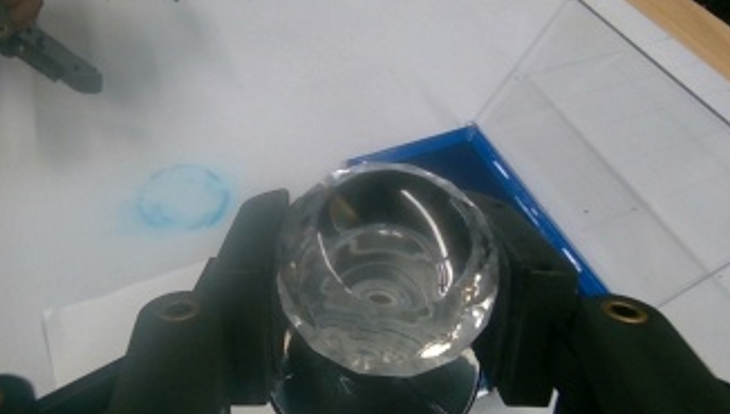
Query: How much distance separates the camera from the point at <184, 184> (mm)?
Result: 263 millimetres
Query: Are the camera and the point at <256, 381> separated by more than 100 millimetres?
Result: no
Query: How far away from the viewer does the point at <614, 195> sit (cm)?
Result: 29.5 centimetres
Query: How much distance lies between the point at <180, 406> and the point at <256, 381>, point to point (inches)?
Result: 0.9 inches
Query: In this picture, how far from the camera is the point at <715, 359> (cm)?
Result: 24.0 centimetres
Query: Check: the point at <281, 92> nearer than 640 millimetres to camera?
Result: yes
